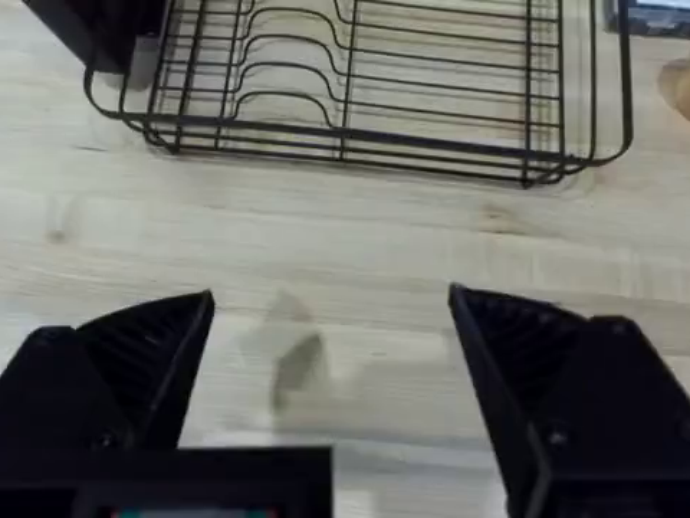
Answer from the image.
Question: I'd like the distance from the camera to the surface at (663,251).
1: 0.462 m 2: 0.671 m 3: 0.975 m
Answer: 1

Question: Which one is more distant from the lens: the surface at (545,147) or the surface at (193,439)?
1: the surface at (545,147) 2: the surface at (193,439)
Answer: 1

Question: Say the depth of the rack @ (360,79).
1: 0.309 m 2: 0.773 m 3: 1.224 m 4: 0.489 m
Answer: 4

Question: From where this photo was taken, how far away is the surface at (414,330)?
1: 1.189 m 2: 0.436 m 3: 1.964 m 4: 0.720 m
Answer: 2

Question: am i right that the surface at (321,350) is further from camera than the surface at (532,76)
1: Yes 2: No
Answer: 2

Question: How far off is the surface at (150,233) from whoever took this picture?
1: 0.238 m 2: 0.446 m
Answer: 2

